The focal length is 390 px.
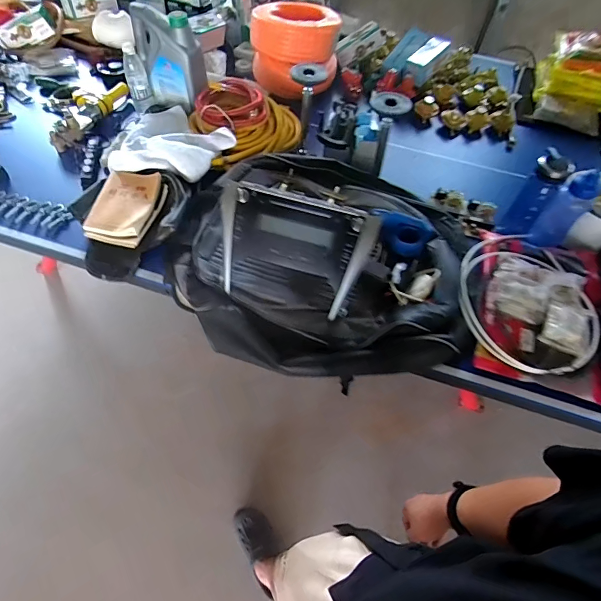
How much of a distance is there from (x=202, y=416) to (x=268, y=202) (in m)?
1.193

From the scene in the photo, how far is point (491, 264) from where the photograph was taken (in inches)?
36.79

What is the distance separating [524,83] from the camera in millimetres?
1432

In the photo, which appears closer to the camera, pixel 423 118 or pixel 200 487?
pixel 423 118

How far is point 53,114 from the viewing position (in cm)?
125.7

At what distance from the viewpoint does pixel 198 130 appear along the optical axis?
113.9 centimetres

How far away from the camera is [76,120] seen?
1168mm

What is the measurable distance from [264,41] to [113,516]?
1884 mm

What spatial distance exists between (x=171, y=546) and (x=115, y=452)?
44.8 cm

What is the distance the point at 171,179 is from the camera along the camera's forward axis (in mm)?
1004

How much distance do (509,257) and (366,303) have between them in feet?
1.319

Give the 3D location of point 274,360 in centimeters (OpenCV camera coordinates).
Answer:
(-5.5, 12.8, 82.0)

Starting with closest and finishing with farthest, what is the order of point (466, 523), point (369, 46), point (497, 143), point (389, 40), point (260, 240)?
point (466, 523), point (260, 240), point (497, 143), point (369, 46), point (389, 40)

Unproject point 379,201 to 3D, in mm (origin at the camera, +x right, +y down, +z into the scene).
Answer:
(210, -264, 1024)

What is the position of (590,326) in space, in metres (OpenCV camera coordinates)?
(0.640, 0.057, 0.851)

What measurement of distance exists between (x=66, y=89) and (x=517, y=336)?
1569 mm

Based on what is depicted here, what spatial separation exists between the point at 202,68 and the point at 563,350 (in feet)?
4.082

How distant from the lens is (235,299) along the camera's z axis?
0.863 metres

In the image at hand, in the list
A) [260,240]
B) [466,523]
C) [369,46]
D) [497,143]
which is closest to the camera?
[466,523]

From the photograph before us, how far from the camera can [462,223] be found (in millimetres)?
1069

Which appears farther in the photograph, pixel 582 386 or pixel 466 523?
pixel 582 386

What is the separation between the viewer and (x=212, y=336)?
2.905 ft

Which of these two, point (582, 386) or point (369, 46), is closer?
point (582, 386)
